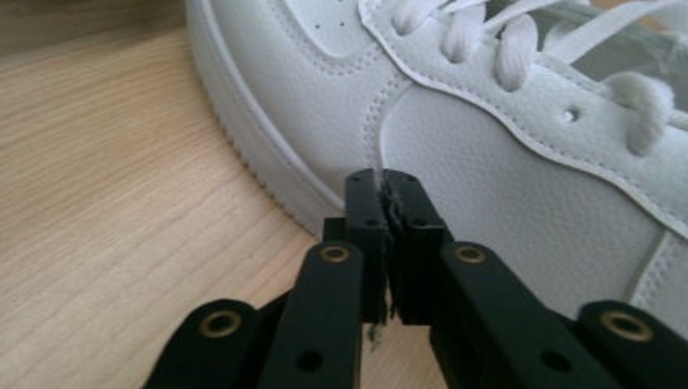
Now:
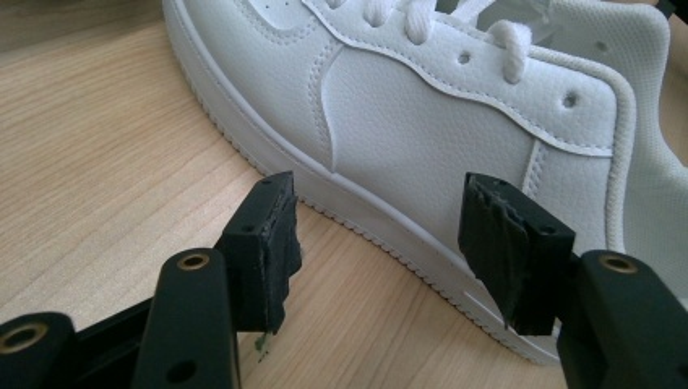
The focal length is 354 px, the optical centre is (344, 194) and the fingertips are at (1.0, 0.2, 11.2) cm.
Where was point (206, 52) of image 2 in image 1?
[237, 74]
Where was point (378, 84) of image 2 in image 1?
[452, 133]
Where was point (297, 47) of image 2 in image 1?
[353, 80]
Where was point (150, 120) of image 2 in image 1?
[163, 146]
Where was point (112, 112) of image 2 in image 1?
[120, 135]
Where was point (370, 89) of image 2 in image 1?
[441, 139]
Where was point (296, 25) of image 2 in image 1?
[352, 52]
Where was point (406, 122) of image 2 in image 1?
[482, 182]
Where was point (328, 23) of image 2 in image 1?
[394, 53]
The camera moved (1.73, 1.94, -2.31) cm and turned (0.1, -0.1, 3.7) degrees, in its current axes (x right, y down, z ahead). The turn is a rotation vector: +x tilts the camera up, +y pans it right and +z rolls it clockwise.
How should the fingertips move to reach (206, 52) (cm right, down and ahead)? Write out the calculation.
Match in image 1: (237, 74)
Lens distortion: small
Corrected for the turn = (237, 74) rotated by (-0.1, 0.1, -3.7) degrees = (230, 82)
Parallax in y = 82 − 52 = 30 px
Pixels from centre = 82 − 194 = -112 px
Depth = (focal length × move down − pixels from centre × move ahead) / parallax = (354 × 1.94 − (-112) × (-2.31)) / 30 = (686.76 − 258.72) / 30 = 428.04 / 30 = 14.3 cm
Right of the camera = (x − centre x) × depth / focal length = (206 − 344) × 14.3 / 354 = -5.6 cm
Down from the camera = (y − centre y) × depth / focal length = (52 − 194) × 14.3 / 354 = -5.7 cm
Offset = (right, down, depth) − fingertips = (-5.6, -5.7, 14.3) − (1.0, 0.2, 11.2) = (-6.6, -5.9, 3.1) cm
Between the fingers? no
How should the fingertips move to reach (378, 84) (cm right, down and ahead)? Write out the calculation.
Match in image 1: (452, 133)
Lens distortion: small
Corrected for the turn = (452, 133) rotated by (-0.1, 0.1, -3.7) degrees = (448, 127)
Parallax in x = 448 − 378 = 70 px
Pixels from centre = 448 − 344 = 104 px
Depth = (focal length × move right − pixels from centre × move ahead) / parallax = (354 × 1.73 − 104 × (-2.31)) / 70 = (612.42 − (-240.24)) / 70 = 852.66 / 70 = 12.2 cm
Right of the camera = (x − centre x) × depth / focal length = (378 − 344) × 12.2 / 354 = 1.2 cm
Down from the camera = (y − centre y) × depth / focal length = (84 − 194) × 12.2 / 354 = -3.8 cm
Offset = (right, down, depth) − fingertips = (1.2, -3.8, 12.2) − (1.0, 0.2, 11.2) = (0.2, -4.0, 1.0) cm
Between the fingers? no
